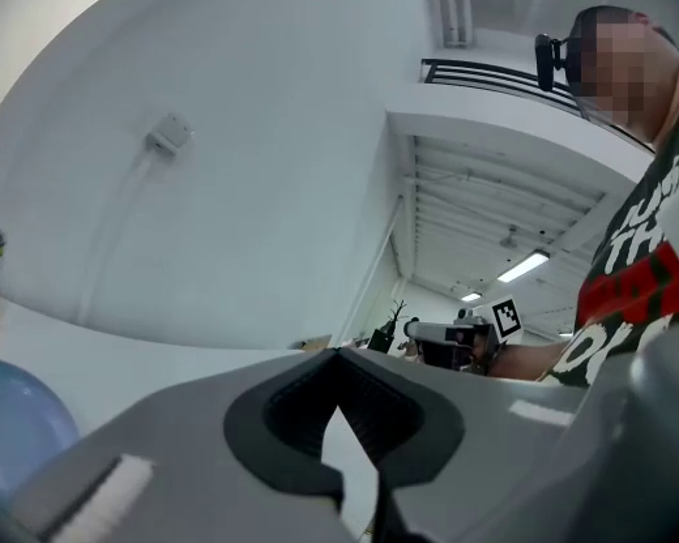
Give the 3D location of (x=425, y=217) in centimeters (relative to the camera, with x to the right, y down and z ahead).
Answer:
(126.3, -78.6, 269.2)

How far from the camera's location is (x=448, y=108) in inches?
37.61

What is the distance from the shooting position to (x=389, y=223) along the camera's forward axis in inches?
82.37

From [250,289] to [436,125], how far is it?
149.0 cm

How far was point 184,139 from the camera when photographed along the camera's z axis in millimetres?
337

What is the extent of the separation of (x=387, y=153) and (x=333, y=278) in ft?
3.515

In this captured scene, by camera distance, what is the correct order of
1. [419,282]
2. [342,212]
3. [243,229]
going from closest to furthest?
1. [243,229]
2. [342,212]
3. [419,282]

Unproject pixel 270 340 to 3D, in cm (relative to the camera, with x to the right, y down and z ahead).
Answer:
(-35.1, 35.8, 96.8)

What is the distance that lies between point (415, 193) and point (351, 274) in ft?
4.670

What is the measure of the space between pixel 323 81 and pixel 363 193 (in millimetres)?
772

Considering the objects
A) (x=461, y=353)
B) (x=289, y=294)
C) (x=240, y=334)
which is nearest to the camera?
(x=461, y=353)

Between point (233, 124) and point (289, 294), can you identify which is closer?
point (233, 124)

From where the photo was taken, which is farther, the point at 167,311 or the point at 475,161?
the point at 475,161

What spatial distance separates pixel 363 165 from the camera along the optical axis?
3.758ft

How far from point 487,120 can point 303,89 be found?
1130 mm

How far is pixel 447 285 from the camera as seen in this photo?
4422 mm

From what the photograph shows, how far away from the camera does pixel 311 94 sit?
0.583 m

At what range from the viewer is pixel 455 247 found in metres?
3.082

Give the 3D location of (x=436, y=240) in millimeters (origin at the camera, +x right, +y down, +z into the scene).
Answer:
(1684, -514, 3172)

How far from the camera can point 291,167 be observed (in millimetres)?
676

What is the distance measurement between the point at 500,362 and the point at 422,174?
7.034ft

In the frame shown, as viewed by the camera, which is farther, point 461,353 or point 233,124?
point 233,124

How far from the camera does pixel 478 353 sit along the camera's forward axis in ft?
0.872
